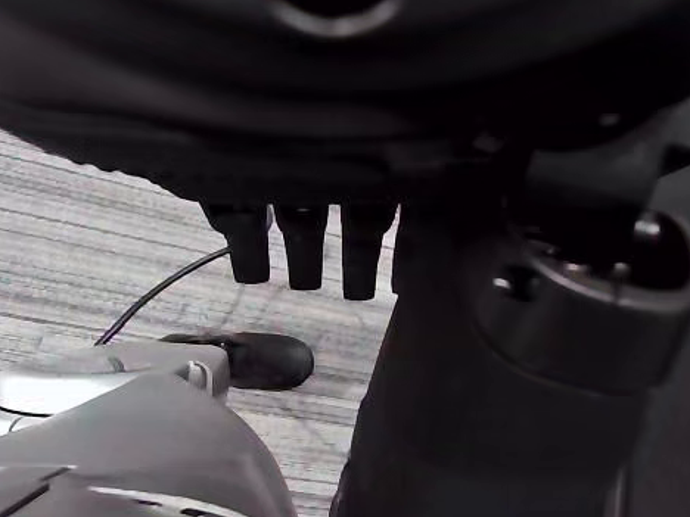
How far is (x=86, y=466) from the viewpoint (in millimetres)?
104

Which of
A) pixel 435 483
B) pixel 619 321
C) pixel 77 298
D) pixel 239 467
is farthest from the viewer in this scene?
pixel 77 298

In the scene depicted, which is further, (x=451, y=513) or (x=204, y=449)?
(x=204, y=449)

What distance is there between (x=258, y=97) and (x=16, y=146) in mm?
607

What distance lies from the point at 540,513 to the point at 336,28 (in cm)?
7.7

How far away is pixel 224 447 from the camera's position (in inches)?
5.30

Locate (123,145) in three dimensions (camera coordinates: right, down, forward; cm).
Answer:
(-2.9, -1.5, 6.1)

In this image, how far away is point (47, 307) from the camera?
503 millimetres

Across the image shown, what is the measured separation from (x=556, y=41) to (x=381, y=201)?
33mm

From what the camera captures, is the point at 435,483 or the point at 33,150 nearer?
the point at 435,483

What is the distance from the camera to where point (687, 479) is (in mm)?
319

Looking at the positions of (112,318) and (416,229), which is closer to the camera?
(416,229)

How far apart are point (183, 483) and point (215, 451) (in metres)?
0.03

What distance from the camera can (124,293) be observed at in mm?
518

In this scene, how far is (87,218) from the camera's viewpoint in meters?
0.53

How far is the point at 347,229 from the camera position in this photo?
0.13 m

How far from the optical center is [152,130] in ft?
0.19

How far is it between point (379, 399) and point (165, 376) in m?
0.20

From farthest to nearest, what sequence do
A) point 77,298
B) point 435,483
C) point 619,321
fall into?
point 77,298 → point 435,483 → point 619,321

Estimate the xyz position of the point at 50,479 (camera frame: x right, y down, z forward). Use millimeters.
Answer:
(-64, 48, 94)

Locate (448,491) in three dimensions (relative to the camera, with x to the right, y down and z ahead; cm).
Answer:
(1.8, 4.0, 7.3)

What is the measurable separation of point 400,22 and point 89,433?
135 millimetres

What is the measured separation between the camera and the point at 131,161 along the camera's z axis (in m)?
0.07
